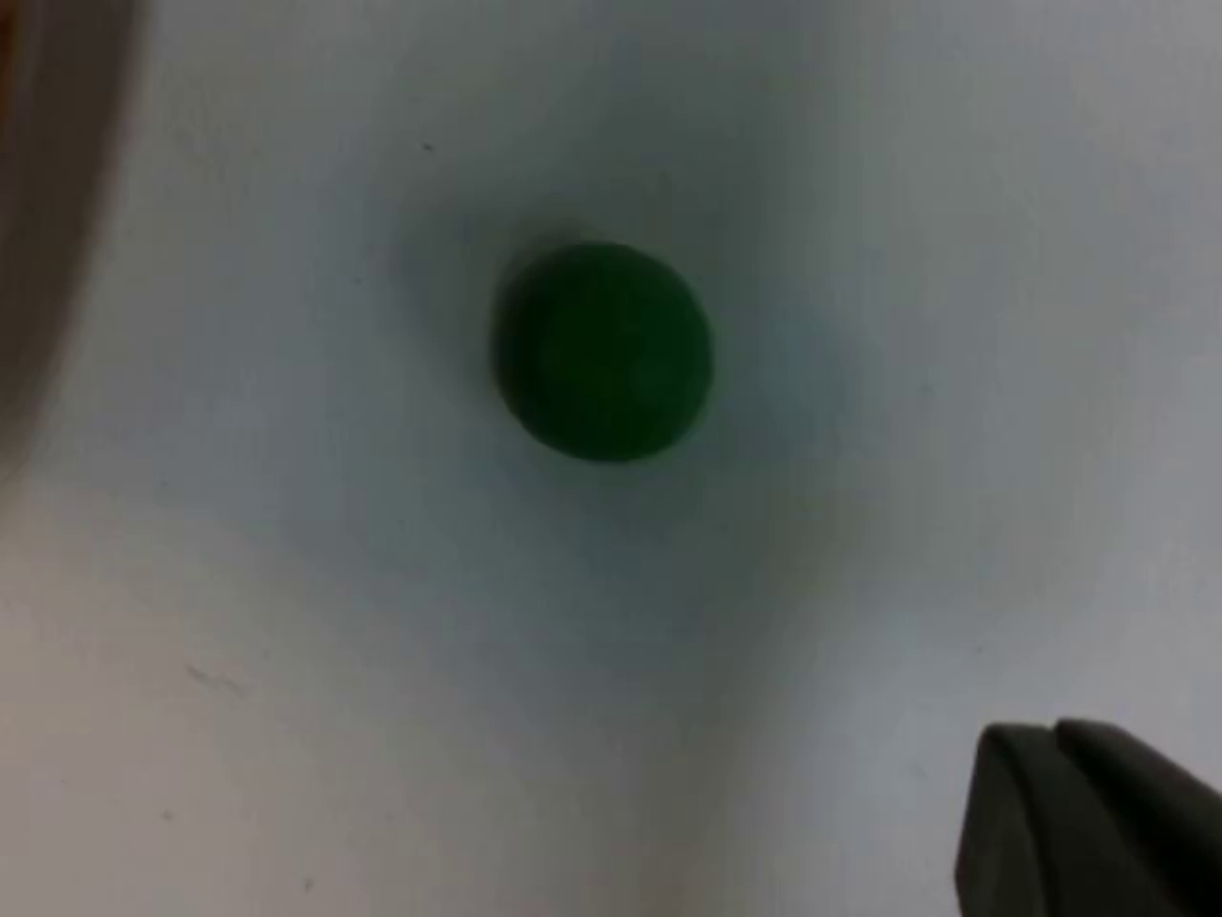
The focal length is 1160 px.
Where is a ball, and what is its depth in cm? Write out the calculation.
Position in the image: (606, 348)
Edges: (491, 351), (713, 351)
Size in the image = 713 − 491 = 222 px
Real size ≈ 4.6 cm
Depth = focal length × real size ÷ size in the image = 1160 × 4.6 ÷ 222 = 24.0 cm
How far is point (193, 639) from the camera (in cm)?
26.9
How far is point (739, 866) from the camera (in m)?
0.263
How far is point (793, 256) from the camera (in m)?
0.254
